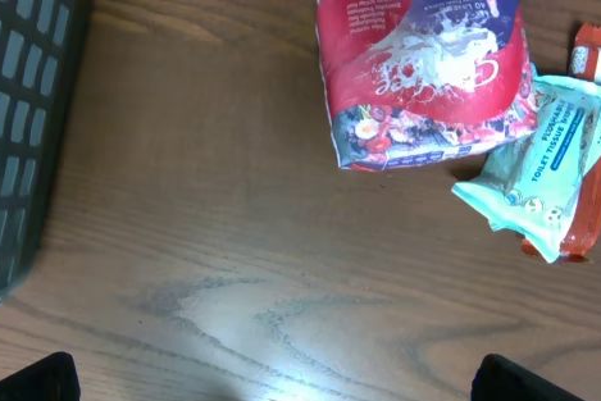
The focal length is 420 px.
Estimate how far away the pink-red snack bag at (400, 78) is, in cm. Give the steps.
Physical size ≈ 13.3 cm
Edges: (326, 88), (530, 63)
Apparent size = sqrt((530 - 326)^2 + (88 - 63)^2) = 206 px
Depth = focal length * physical size / apparent size = 420 * 13.3 / 206 = 27.1 cm
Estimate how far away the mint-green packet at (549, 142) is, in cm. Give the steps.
Physical size ≈ 11.7 cm
Edges: (501, 229), (584, 81)
Apparent size = sqrt((584 - 501)^2 + (229 - 81)^2) = 170 px
Depth = focal length * physical size / apparent size = 420 * 11.7 / 170 = 28.9 cm
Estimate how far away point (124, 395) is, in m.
0.354
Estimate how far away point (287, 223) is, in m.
0.337
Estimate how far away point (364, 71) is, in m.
0.269
